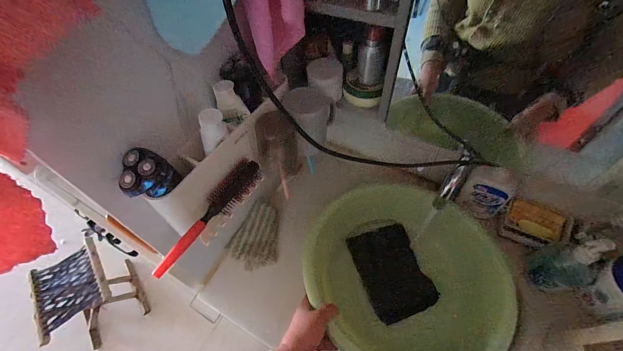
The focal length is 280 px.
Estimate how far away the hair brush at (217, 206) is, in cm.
41.3
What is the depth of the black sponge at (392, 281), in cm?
60.6
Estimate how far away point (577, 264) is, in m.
0.489
